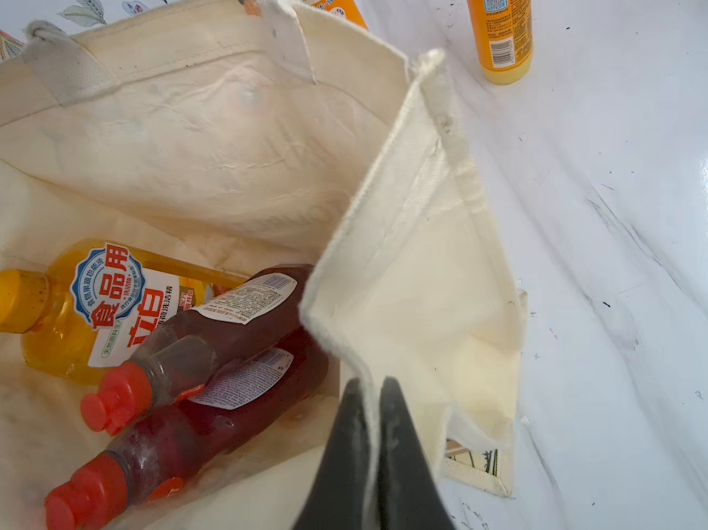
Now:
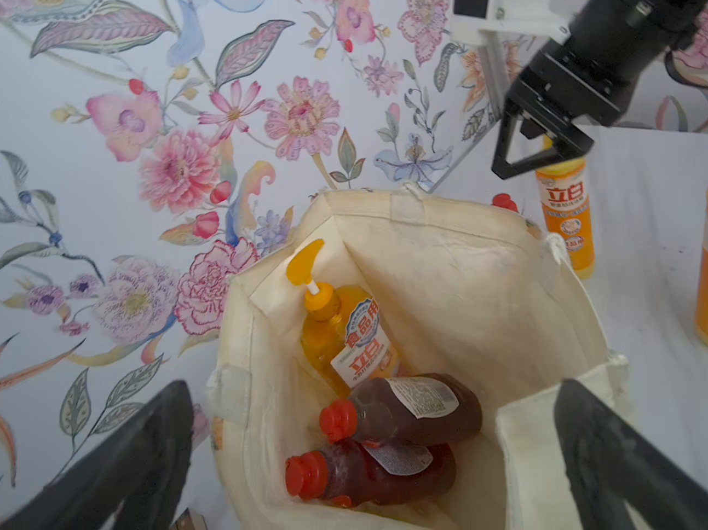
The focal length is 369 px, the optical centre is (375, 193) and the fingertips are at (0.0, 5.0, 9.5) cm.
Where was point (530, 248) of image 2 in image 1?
[264, 39]
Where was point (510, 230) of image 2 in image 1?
[228, 29]
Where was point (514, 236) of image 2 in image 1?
[238, 35]
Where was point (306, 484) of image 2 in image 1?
[84, 515]
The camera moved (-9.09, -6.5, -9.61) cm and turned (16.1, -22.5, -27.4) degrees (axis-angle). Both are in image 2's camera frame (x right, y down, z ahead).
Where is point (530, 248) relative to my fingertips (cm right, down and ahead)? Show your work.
In image 1: (264, 39)
Lens distortion: small, but non-square pixels can throw off triangulation
Depth ~ 29.6 cm
Right of the camera ~ 12.5 cm
Down from the camera ~ 4.1 cm
Offset = (right, down, depth) - fingertips = (12.5, 4.1, 29.6) - (0.0, 5.0, 9.5) = (12.5, -0.9, 20.1) cm
Would closing now pinch that exact spot? no
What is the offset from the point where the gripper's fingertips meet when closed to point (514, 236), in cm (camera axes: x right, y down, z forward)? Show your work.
In image 1: (238, 35)
Lens distortion: small, but non-square pixels can throw off triangulation
Depth ~ 31.7 cm
Right of the camera ~ 12.0 cm
Down from the camera ~ 3.4 cm
Offset = (right, down, depth) - fingertips = (12.0, 3.4, 31.7) - (0.0, 5.0, 9.5) = (12.0, -1.6, 22.2) cm
Would closing now pinch that exact spot? no
